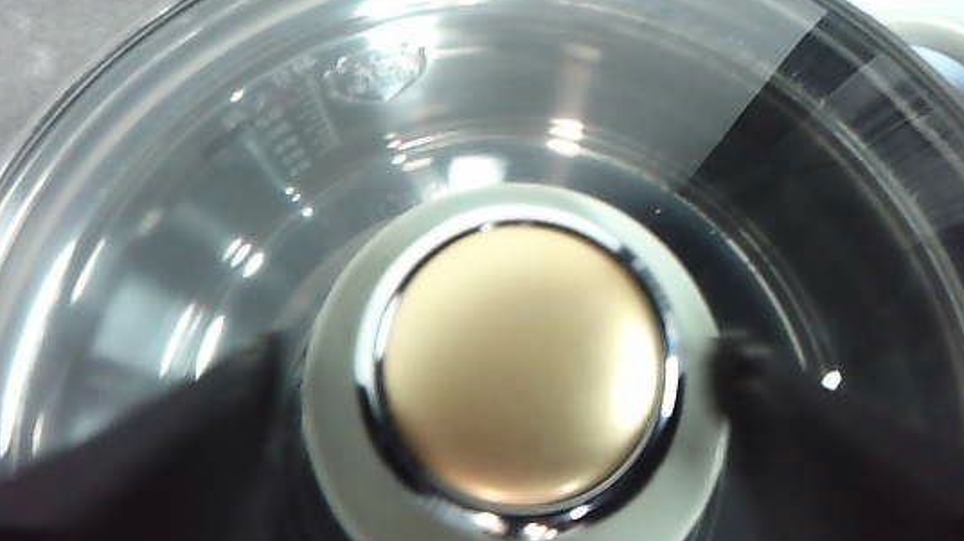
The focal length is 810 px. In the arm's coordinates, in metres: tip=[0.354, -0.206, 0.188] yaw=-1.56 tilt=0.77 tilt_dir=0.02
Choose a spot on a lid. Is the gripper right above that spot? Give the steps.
Lid: pixel (409, 62)
Spot straight below the gripper: (500, 354)
Offset right in the picture ~ -0.025 m
Offset up in the picture ~ 0.092 m
Picture right, in the arm's axes = (cos(yaw), sin(yaw)) = (cos(-1.56), sin(-1.56)) = (0.011, -1.000)
Picture up, in the arm's axes = (-sin(yaw), cos(yaw)) = (1.000, 0.011)
Move = offset right * picture right + offset up * picture up = -0.025 * (0.011, -1.000) + 0.092 * (1.000, 0.011) = (0.092, 0.026) m
Goal = tip + move = (0.354, -0.206) + (0.092, 0.026) = (0.446, -0.180) m
Distance to move = sqrt(0.092**2 + 0.026**2) = 0.096 m
Lined up (within 0.02 m)? 0.096 >= 0.02, so no
